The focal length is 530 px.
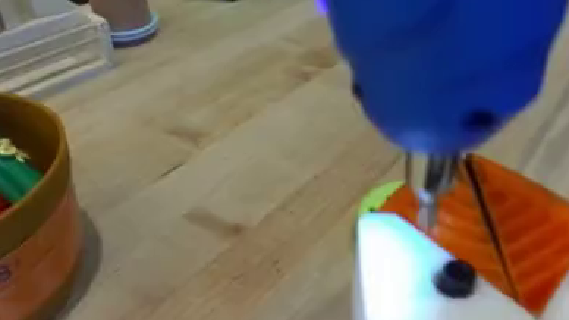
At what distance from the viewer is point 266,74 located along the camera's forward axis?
55.7cm

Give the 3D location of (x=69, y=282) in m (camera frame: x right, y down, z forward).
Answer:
(-0.127, 0.073, 0.331)

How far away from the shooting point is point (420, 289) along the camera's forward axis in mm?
106

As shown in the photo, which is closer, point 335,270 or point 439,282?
point 439,282

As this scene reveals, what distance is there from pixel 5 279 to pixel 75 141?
20.4 cm

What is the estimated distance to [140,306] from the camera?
1.110 feet

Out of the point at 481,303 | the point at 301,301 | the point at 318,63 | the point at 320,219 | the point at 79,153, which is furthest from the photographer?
the point at 318,63

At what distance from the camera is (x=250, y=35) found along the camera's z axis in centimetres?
62.1

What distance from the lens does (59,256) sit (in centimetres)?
30.9

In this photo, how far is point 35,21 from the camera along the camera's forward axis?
0.517 meters

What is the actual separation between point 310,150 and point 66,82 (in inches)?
9.63

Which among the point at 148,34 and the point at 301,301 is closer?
the point at 301,301

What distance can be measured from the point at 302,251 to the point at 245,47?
0.300 metres

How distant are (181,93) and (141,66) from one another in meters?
0.068

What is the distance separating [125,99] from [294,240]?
23.4 cm

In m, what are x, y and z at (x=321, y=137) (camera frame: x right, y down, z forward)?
(0.034, -0.020, 0.473)

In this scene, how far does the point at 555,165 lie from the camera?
450mm

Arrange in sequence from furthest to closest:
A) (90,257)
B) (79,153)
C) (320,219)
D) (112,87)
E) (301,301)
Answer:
(112,87)
(79,153)
(320,219)
(90,257)
(301,301)

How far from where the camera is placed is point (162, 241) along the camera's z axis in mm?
379

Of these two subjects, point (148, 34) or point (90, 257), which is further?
point (148, 34)

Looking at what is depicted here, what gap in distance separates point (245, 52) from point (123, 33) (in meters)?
0.129

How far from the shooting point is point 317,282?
0.351 meters

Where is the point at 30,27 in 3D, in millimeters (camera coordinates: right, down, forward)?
(-230, -121, 507)
